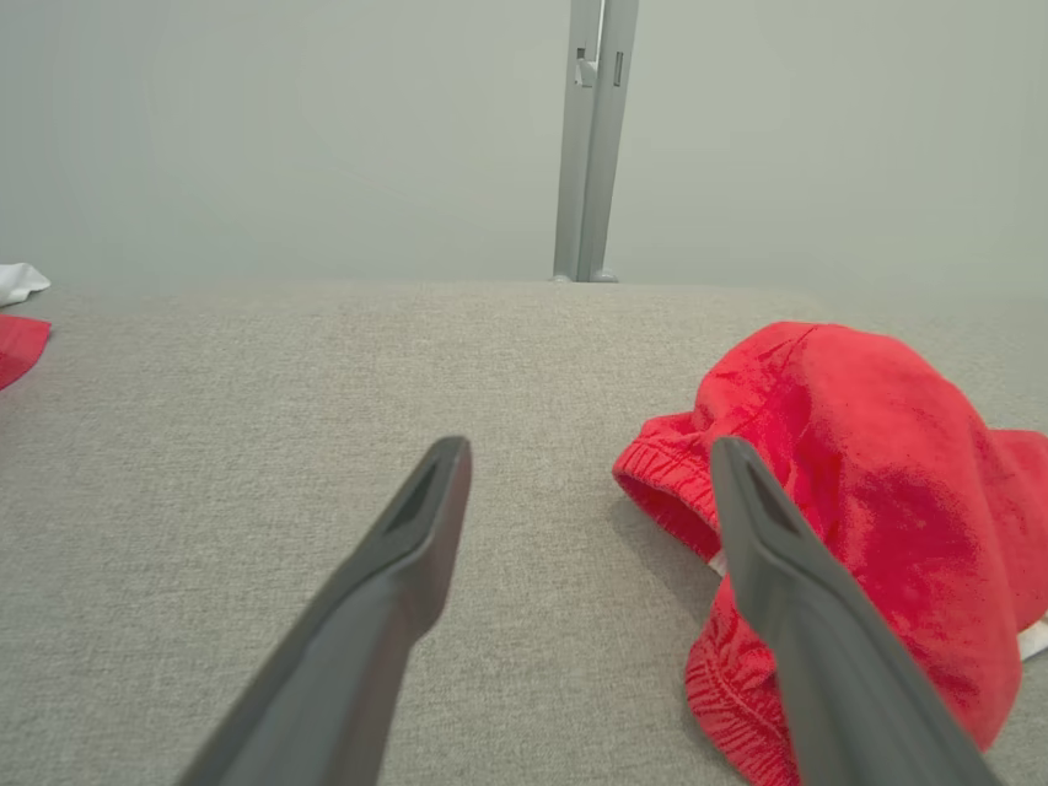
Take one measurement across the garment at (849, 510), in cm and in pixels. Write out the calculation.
True size ≈ 14.9 cm
Opposite edges: (718, 363), (1014, 695)
Size in pixels = √((1014 - 718)² + (695 - 363)²) = 445 px
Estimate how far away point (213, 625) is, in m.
0.206
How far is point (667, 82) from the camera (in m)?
0.691
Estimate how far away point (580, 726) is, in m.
0.193
